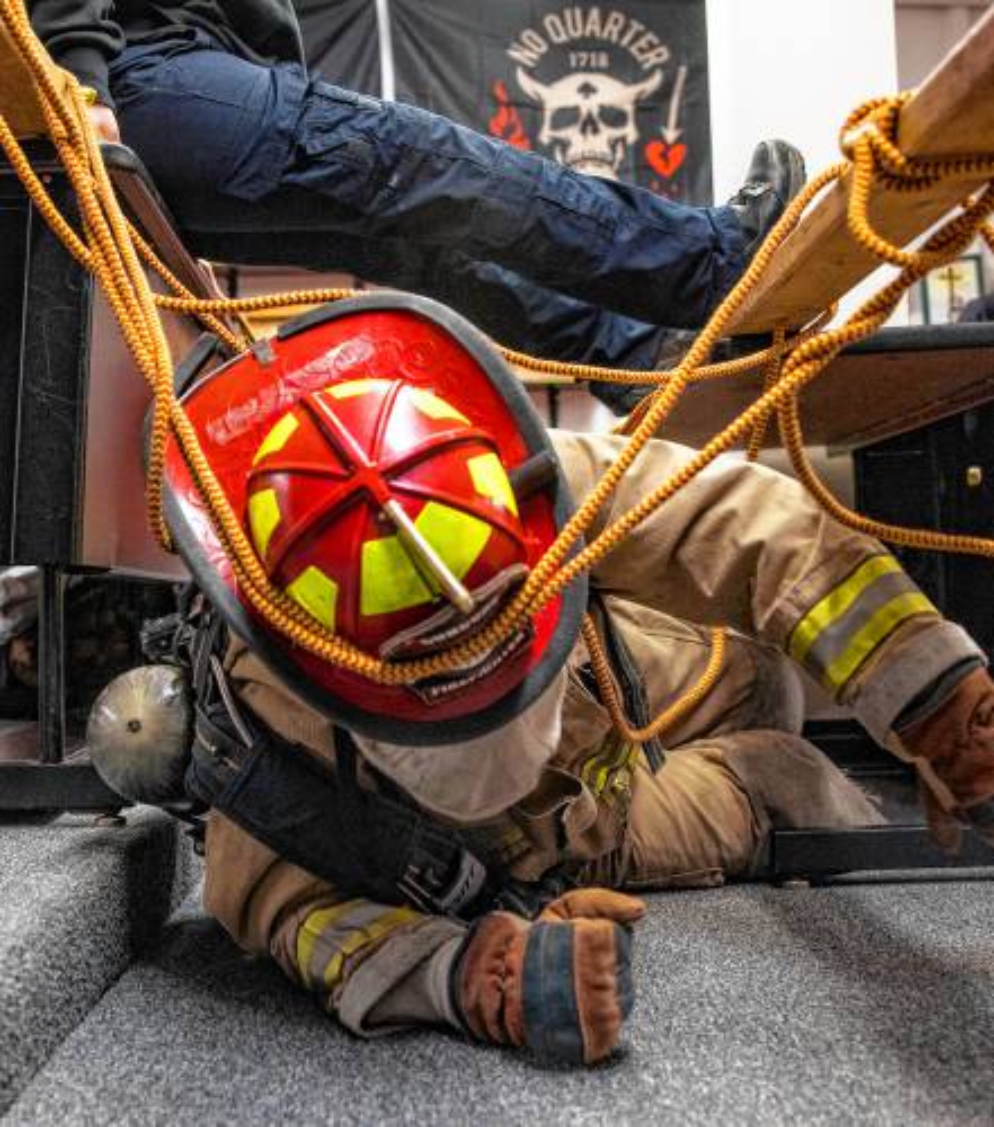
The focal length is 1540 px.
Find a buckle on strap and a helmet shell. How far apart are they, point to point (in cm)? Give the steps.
Buckle on strap: pixel (445, 884), depth ≈ 138.2 cm
Helmet shell: pixel (395, 384), depth ≈ 109.5 cm
Offset across the image ≈ 41.8 cm
Depth offset = 138.2 - 109.5 = 28.7 cm
Distance = √(offset across the image² + depth offset²) = √(41.8² + 28.7²) = 50.7 cm
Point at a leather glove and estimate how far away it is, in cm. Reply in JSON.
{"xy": [551, 977], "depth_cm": 119.4}
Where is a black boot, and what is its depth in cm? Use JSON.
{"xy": [767, 190], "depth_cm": 191.0}
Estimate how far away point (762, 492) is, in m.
1.334
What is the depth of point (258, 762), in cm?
137.7
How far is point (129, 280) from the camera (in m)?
1.195
